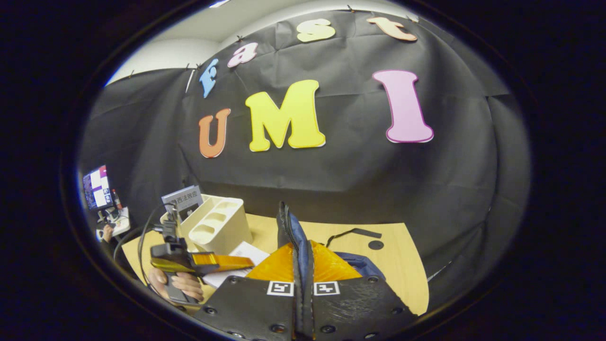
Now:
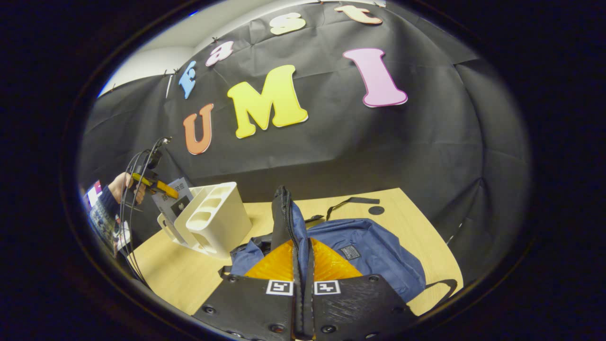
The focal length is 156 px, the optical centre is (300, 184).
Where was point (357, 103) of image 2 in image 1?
[379, 136]
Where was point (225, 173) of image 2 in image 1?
[234, 183]
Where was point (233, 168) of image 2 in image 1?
[242, 180]
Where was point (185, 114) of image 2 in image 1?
[201, 114]
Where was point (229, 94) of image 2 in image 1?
[247, 102]
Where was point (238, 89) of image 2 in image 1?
[257, 99]
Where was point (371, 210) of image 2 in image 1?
[371, 244]
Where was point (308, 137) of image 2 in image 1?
[323, 163]
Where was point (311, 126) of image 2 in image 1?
[327, 153]
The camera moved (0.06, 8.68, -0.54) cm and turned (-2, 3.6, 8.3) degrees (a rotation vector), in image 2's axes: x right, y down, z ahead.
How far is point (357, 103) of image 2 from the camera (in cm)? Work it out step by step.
Same point in image 1: (379, 136)
Lens distortion: too large to triangulate
Depth ≈ 43.9 cm
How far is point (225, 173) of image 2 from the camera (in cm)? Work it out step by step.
Same point in image 1: (234, 183)
Lens distortion: too large to triangulate
Depth ≈ 73.7 cm
